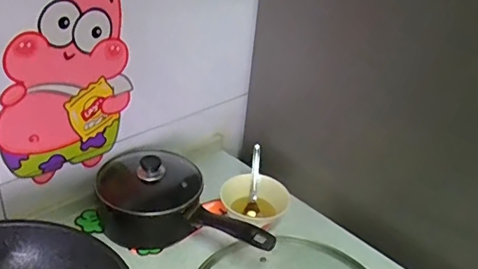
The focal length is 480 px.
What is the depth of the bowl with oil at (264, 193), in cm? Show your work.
Edge pixels: (221, 186), (287, 210)
Physical size ≈ 12.8 cm
Apparent size = √((287 - 221)² + (210 - 186)²) = 70 px
Distance = focal length · physical size / apparent size = 480 · 12.8 / 70 = 87.8 cm
